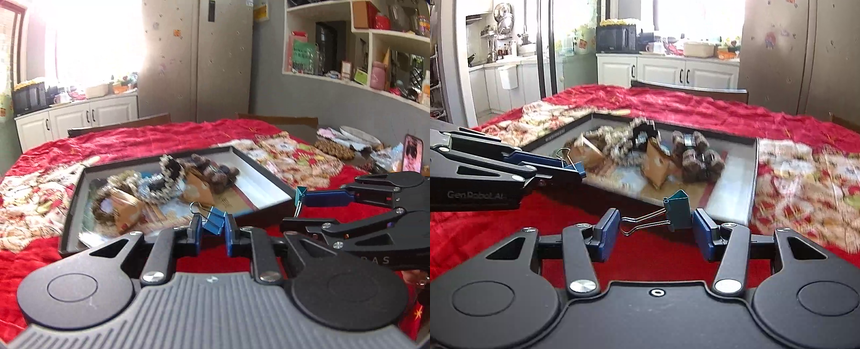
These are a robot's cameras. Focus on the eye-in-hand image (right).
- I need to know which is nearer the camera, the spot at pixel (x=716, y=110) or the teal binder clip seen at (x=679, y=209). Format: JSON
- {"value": "teal binder clip seen at (x=679, y=209)"}
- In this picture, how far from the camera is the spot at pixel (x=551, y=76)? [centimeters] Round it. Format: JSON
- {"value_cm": 189}
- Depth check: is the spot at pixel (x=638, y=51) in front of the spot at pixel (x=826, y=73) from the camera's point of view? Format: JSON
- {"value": false}
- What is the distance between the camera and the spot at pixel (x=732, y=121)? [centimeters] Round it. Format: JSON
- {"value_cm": 54}
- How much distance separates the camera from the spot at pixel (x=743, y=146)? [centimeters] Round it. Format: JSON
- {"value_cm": 37}
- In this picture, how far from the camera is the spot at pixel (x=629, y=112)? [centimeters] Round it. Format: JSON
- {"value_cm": 58}
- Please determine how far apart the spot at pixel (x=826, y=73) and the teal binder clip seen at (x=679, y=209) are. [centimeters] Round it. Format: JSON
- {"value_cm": 146}
